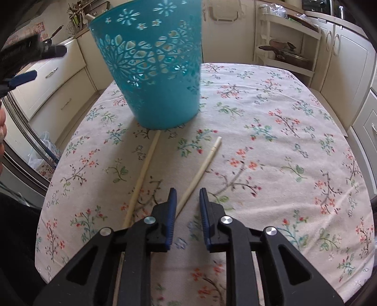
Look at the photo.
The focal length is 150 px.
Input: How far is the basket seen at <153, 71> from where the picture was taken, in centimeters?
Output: Approx. 11.4 centimeters
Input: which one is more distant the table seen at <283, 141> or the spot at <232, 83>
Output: The spot at <232, 83>
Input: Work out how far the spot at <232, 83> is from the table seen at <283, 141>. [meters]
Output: Approx. 0.152 meters
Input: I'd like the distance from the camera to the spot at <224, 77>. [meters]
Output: Approx. 0.257 meters
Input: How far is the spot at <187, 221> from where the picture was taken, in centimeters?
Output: Approx. 11.7 centimeters
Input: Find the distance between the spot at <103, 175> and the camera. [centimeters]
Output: Approx. 15.4 centimeters
